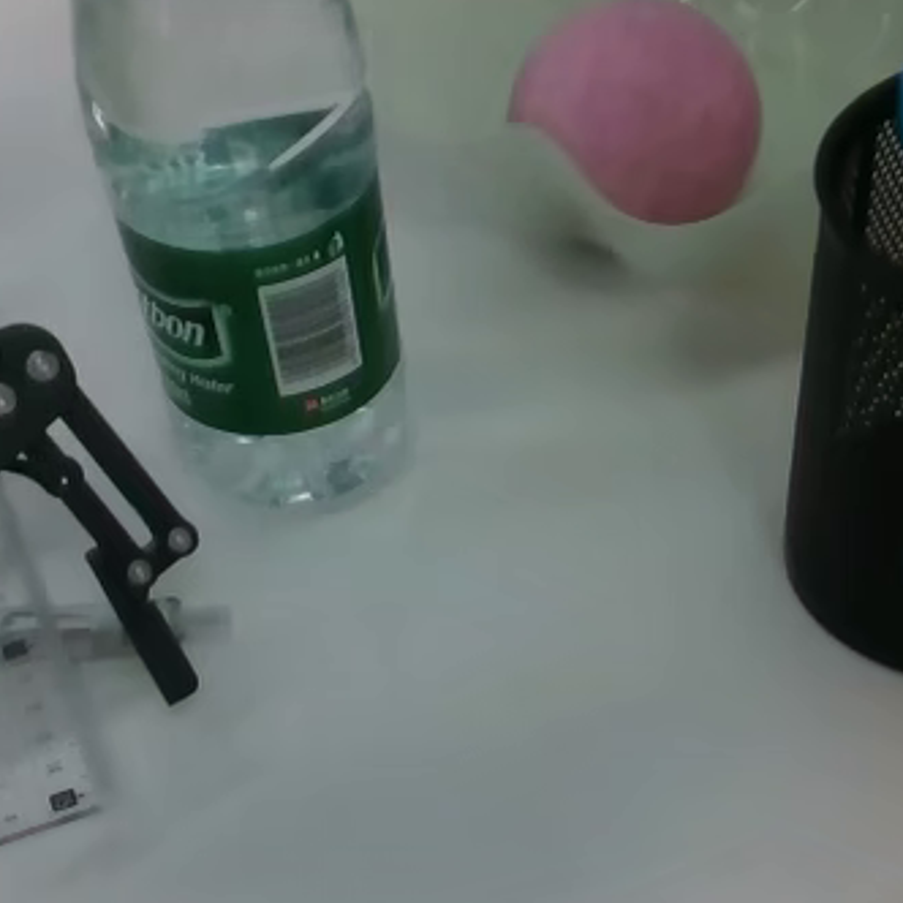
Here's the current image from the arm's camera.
which one is more distant the pink peach or the ruler pink peach
How wide must the gripper open to fit around the pink peach (mm)? 64
